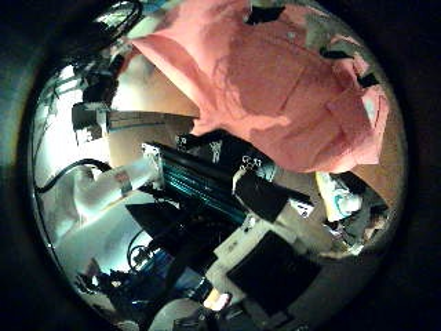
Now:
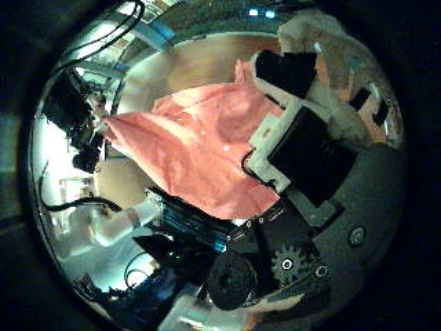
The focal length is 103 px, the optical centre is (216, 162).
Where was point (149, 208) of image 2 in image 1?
[144, 166]
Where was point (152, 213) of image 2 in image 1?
[148, 171]
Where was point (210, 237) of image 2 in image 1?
[226, 202]
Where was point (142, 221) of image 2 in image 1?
[134, 183]
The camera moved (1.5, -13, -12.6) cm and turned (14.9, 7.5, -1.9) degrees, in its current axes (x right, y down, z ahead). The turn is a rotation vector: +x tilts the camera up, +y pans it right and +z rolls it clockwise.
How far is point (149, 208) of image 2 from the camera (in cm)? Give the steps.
Same point in image 1: (144, 166)
Lens distortion: too large to triangulate
Depth by eye ≈ 40.0 cm
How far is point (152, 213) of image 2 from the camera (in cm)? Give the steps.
Same point in image 1: (148, 171)
Lens distortion: too large to triangulate
Depth by eye ≈ 40.1 cm
